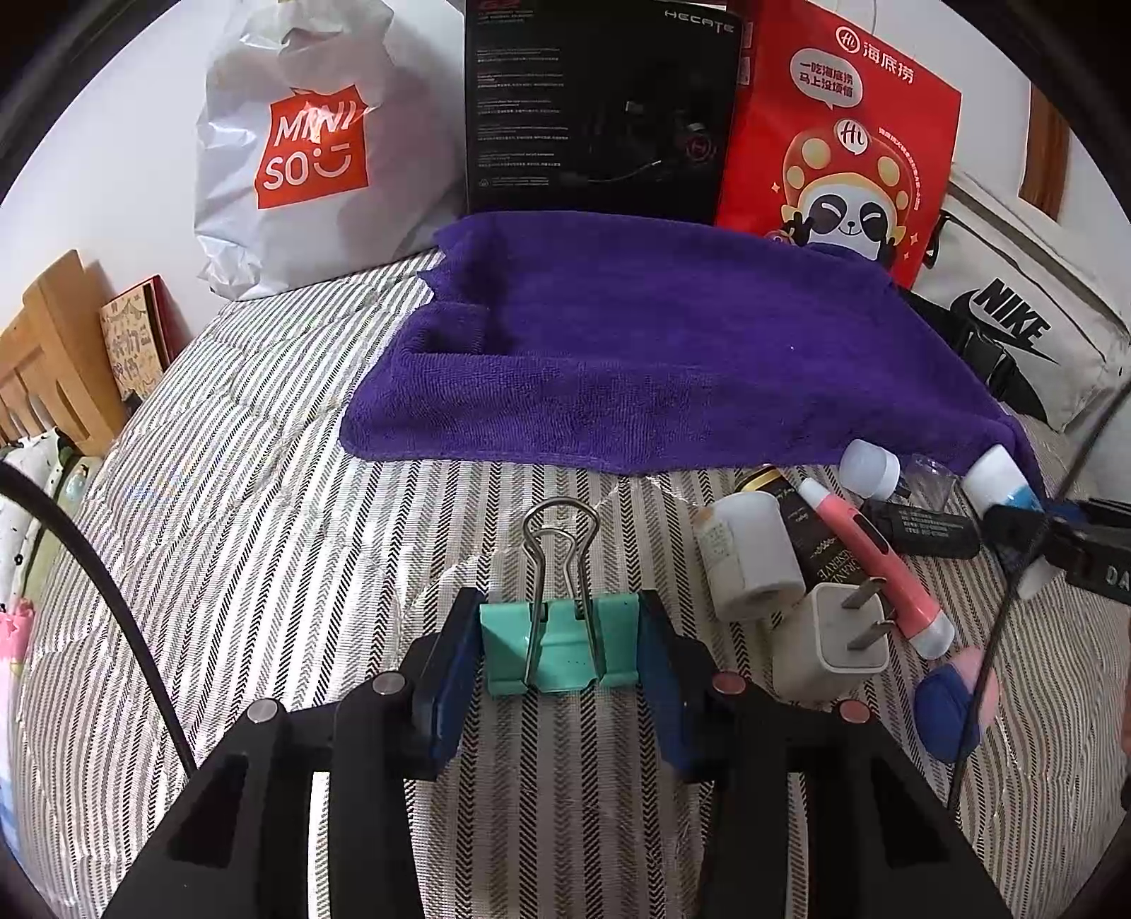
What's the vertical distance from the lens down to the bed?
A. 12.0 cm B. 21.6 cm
A
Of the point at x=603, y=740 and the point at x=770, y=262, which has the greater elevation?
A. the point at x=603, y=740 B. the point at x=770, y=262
B
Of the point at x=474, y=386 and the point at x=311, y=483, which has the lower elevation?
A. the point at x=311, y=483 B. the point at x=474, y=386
A
